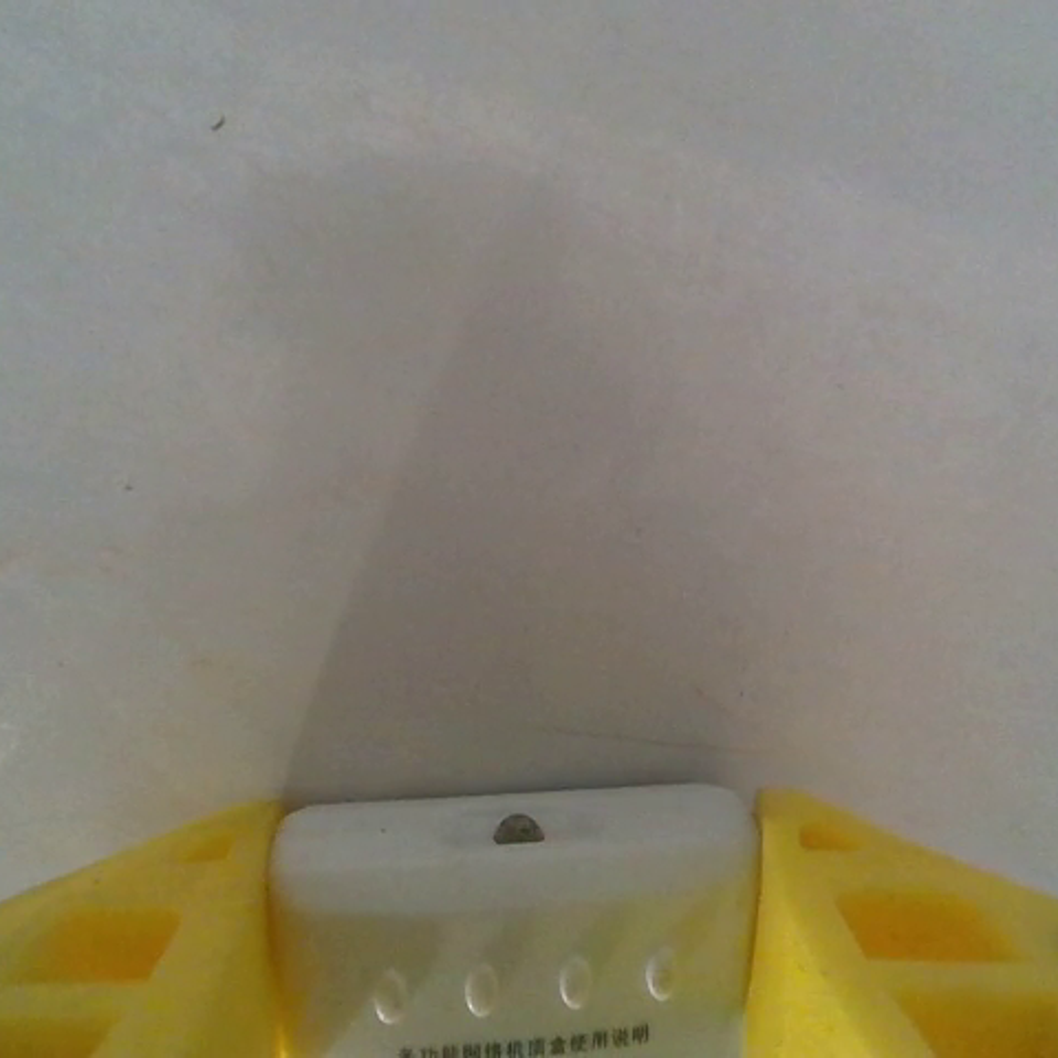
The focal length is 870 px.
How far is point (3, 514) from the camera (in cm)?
8.0
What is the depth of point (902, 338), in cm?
8.5
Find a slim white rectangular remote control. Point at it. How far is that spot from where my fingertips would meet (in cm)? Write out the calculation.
Where the fingertips would meet: pixel (515, 850), depth ≈ 9.4 cm
Slim white rectangular remote control: pixel (576, 924), depth ≈ 7.9 cm
Forward = object depth - fingertip depth = 7.9 - 9.4 = -1.5 cm
Right of the fingertips ≈ 0.5 cm
Down from the fingertips ≈ 0.2 cm
Distance = √(forward² + right² + down²) = √((-1.5)² + 0.5² + 0.2²) = 1.6 cm
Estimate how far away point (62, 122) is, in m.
0.072
